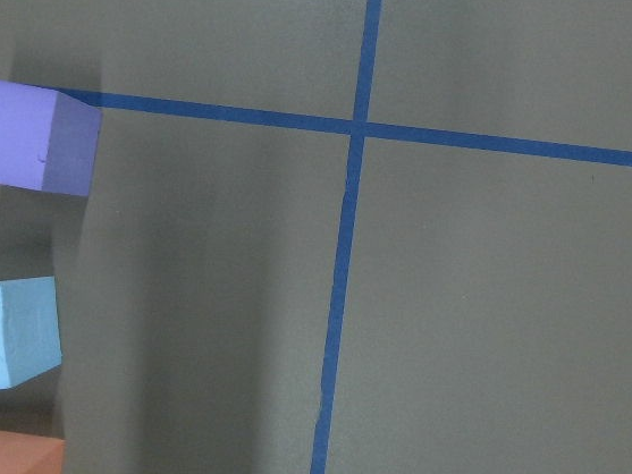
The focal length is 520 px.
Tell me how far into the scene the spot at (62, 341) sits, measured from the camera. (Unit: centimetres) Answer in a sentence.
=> From the lens, the spot at (62, 341) is about 36.8 centimetres away.
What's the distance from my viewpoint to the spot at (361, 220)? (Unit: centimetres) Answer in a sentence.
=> The spot at (361, 220) is at a depth of 36.1 centimetres.
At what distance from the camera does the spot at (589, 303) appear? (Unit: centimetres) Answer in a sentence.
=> From the viewpoint of this photo, the spot at (589, 303) is 35.8 centimetres away.
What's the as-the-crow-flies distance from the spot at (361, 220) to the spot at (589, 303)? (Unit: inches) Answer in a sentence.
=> A string stretched from the spot at (361, 220) to the spot at (589, 303) would measure 6.6 inches.
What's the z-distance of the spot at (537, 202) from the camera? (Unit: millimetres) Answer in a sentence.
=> The depth of the spot at (537, 202) is 358 millimetres.
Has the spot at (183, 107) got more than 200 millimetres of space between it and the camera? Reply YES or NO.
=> YES
